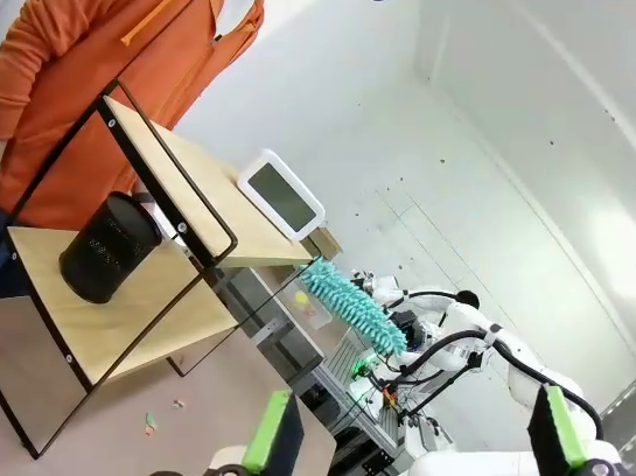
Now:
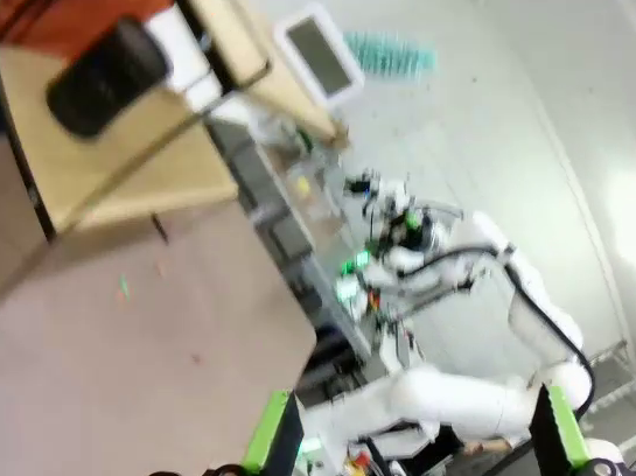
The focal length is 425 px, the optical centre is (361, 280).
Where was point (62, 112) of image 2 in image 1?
[76, 280]
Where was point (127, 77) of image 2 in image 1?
[127, 247]
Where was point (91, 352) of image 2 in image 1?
out of view
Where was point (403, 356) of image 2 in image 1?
[429, 444]
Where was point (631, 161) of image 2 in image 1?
[606, 200]
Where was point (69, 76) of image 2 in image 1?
[77, 250]
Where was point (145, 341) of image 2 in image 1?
[176, 465]
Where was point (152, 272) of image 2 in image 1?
[172, 404]
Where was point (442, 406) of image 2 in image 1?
out of view
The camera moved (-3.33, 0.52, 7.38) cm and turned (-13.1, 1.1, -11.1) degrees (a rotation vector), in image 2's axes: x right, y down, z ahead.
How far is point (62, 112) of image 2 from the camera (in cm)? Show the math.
Match in image 1: (76, 280)
Lens distortion: too large to triangulate
Depth ~ 28.6 cm
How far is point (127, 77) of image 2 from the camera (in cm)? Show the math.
Match in image 1: (127, 247)
Lens distortion: too large to triangulate
Depth ~ 29.1 cm
